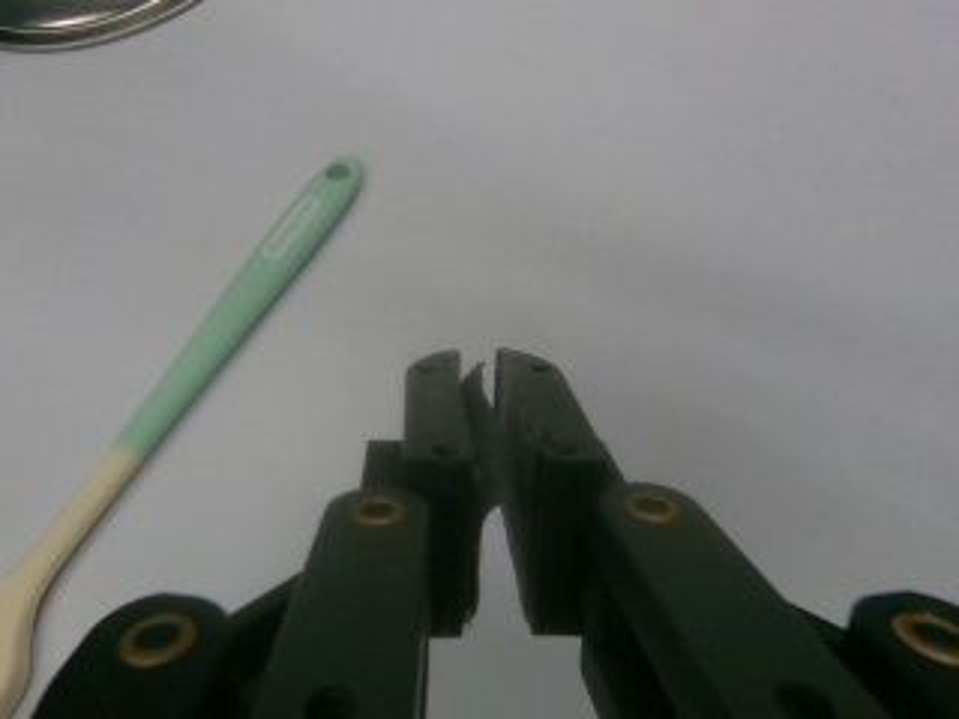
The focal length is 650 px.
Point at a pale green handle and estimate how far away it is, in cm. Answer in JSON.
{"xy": [310, 217], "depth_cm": 19.9}
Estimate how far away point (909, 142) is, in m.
0.200
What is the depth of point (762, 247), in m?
0.188
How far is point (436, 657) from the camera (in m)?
0.146
